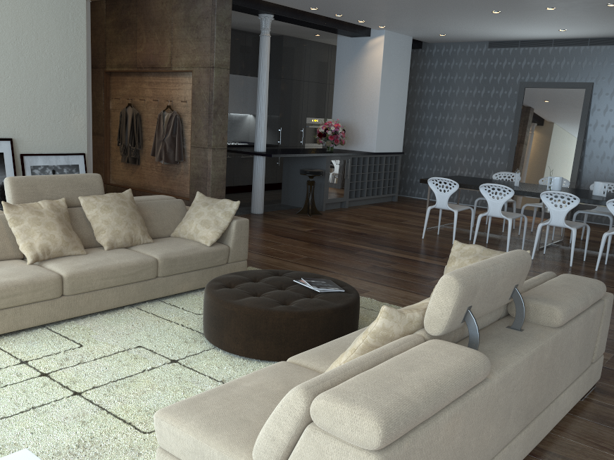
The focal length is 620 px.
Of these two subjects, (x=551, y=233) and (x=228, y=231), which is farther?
(x=551, y=233)

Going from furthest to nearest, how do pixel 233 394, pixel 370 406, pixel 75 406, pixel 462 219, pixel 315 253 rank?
pixel 462 219 → pixel 315 253 → pixel 75 406 → pixel 233 394 → pixel 370 406

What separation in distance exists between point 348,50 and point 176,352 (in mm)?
8384

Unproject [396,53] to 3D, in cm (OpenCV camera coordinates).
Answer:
(157, -309, 1101)

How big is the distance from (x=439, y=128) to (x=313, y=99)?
8.77 ft

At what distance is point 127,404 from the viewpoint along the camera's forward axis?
3.13 m

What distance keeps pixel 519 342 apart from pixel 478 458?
2.02ft

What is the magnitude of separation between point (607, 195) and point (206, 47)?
537 cm

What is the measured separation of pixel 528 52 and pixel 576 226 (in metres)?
4.89

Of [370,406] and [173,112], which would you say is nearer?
[370,406]

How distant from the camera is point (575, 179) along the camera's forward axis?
10530 mm

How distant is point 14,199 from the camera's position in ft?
14.8

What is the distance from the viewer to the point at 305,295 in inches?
161

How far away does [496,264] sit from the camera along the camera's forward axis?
104 inches

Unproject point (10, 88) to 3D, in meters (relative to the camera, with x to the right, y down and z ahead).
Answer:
(-2.81, -1.34, 5.85)

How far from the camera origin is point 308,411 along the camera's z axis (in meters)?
1.89

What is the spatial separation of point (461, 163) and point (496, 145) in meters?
0.74

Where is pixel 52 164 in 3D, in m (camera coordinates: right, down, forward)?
(-2.58, -0.67, 6.26)

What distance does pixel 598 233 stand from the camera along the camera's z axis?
9.59 meters

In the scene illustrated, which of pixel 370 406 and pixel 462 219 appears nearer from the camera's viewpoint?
pixel 370 406

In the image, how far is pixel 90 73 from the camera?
22.8ft

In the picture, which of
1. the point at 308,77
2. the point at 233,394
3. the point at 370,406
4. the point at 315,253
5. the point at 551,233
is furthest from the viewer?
the point at 308,77

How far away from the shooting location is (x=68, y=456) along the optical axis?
8.63 feet
